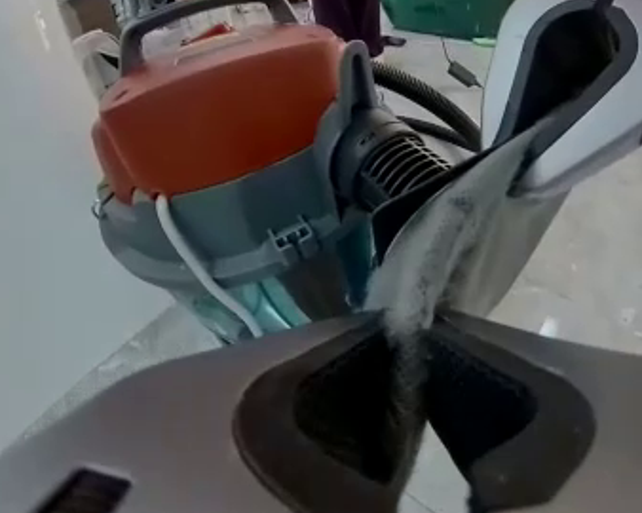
does the vacuum seen at <225, 118> sit further than 300 mm away from the lens
Return a boolean. false
does point <160, 189> sit further than 70 mm away from the lens
Return a boolean. true
does point <202, 78> sit further than 240 mm away from the lens
Return a boolean. false
does point <555, 177> sit further than 40 mm away from the lens
Return a boolean. true
does point <382, 179> sit further than 70 mm away from the lens
Return a boolean. true
